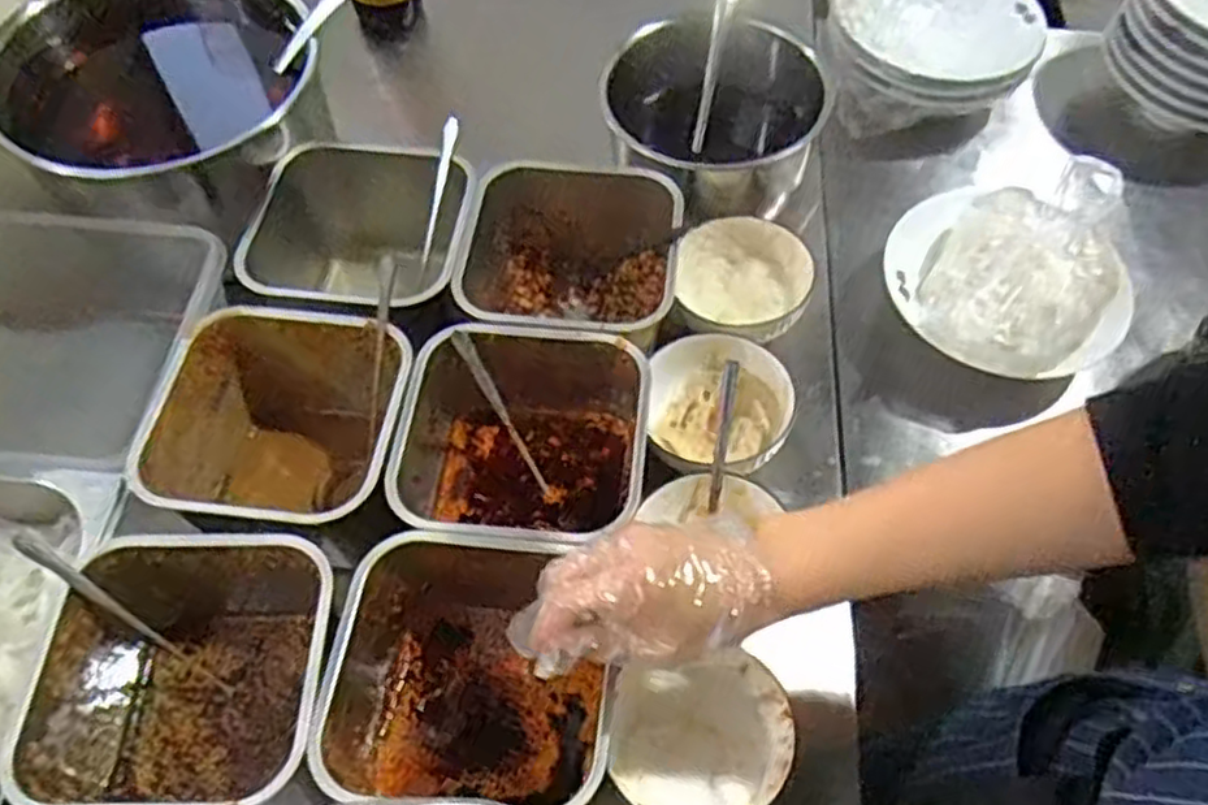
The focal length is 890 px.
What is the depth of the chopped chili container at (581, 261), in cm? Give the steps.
Edge pixels: (460, 252), (677, 253)
Real span ≈ 17.2 cm
Apparent span = sqrt((677 - 460)^2 + (253 - 252)^2) = 217 px
Distance from the camera = focal length * real span / apparent span = 890 * 17.2 / 217 = 70.5 cm
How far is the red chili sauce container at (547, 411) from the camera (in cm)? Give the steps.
Edge pixels: (391, 444), (647, 443)
Real span ≈ 17.7 cm
Apparent span = sqrt((647 - 391)^2 + (444 - 443)^2) = 256 px
Distance from the camera = focal length * real span / apparent span = 890 * 17.7 / 256 = 61.5 cm
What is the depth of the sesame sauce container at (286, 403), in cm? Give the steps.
Edge pixels: (147, 416), (397, 416)
Real span ≈ 17.7 cm
Apparent span = 397 - 147 = 250 px
Distance from the camera = focal length * real span / apparent span = 890 * 17.7 / 250 = 63.0 cm
